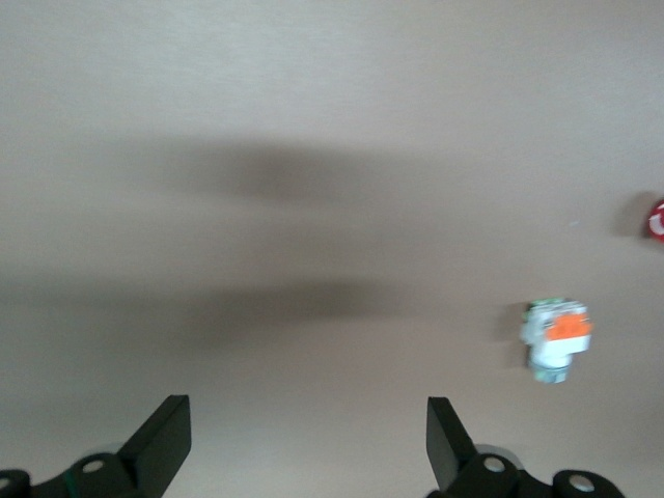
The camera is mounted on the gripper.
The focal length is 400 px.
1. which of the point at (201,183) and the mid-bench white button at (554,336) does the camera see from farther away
the mid-bench white button at (554,336)
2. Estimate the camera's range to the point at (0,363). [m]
about 0.273 m
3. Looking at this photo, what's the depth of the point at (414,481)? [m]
about 0.373 m
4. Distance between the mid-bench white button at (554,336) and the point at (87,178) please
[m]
about 0.338 m
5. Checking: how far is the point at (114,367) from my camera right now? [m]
about 0.286 m
